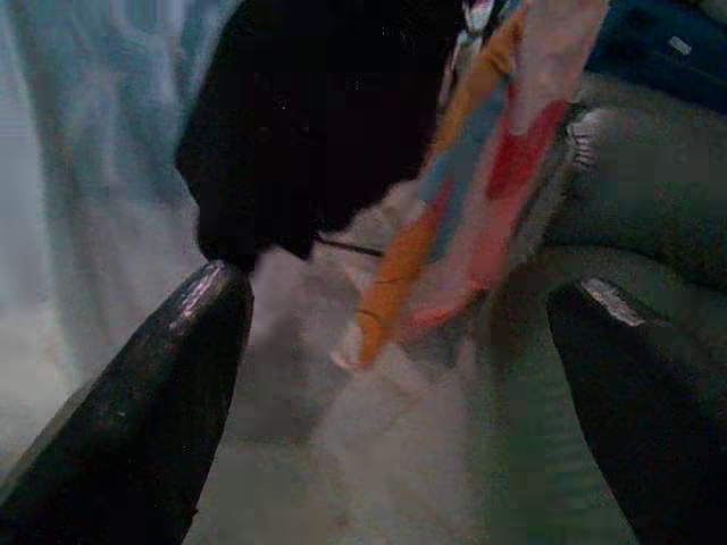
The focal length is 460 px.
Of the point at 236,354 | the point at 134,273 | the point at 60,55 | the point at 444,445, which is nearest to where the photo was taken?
the point at 236,354

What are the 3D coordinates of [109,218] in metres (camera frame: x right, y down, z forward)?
(-0.291, -0.057, 0.524)

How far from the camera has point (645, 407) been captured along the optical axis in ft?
0.23

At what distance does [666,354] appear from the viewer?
0.225ft

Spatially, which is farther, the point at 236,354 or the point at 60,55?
the point at 60,55

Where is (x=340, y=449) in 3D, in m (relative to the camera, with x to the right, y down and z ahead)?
(-0.042, 0.323, 0.818)

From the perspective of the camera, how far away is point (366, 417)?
864 mm

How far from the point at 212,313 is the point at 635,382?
7.0 cm

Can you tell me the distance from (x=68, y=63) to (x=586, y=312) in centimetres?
48.6

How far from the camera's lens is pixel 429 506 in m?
0.79

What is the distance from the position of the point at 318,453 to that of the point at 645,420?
802 millimetres

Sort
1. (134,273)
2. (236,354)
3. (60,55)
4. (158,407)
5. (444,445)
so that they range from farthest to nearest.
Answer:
(444,445) → (134,273) → (60,55) → (236,354) → (158,407)

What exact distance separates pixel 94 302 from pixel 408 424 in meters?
0.58

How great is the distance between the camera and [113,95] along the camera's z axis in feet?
1.48

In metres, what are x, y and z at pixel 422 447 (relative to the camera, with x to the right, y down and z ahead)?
(0.109, 0.335, 0.853)

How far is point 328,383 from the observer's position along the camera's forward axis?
2.925 feet

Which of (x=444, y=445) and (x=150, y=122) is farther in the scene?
(x=444, y=445)

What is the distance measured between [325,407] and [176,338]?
0.83m

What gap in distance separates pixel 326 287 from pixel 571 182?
1.894 feet

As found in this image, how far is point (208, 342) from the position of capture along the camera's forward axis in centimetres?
7.5

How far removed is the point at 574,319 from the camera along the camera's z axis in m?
0.09

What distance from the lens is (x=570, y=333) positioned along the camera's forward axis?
0.09 m

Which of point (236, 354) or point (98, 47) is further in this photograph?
point (98, 47)
